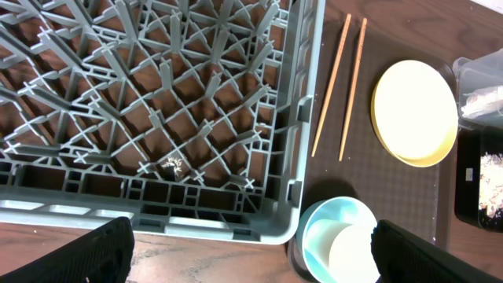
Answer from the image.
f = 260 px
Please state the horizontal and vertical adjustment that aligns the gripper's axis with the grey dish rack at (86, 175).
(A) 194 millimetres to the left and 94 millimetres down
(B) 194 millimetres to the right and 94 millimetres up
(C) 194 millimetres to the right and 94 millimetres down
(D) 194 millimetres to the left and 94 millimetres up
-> A
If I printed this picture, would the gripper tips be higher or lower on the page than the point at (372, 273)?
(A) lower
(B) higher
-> B
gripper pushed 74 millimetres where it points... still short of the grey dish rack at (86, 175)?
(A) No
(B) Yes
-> B
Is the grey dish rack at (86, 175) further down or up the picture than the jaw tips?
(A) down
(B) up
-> B
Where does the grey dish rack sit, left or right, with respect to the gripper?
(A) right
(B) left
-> B
